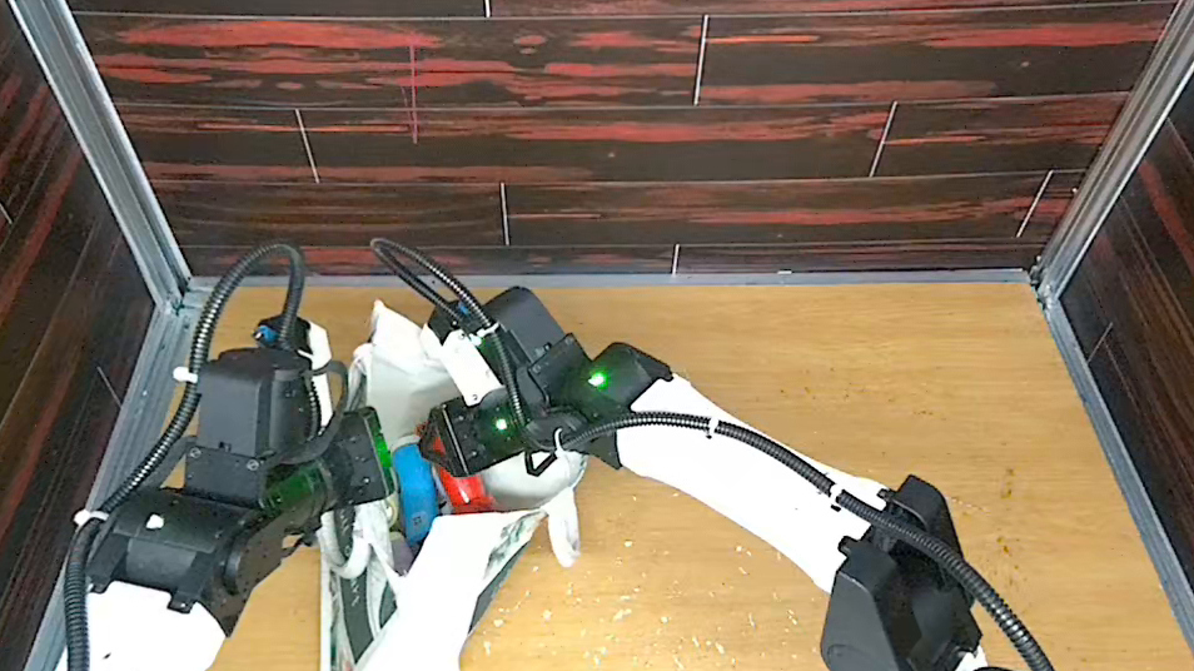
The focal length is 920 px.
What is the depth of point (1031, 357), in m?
1.16
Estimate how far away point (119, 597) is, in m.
0.48
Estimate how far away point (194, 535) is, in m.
0.50
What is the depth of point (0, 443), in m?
0.89
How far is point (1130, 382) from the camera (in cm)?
108.9
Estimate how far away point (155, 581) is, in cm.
48.1
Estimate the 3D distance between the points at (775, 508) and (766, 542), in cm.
3.4
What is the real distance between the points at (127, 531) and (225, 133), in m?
0.68
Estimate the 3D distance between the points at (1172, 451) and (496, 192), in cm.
82.3
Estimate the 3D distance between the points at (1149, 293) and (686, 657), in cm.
67.4
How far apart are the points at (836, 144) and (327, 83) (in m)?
0.58
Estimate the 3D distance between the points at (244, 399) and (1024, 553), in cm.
82.5
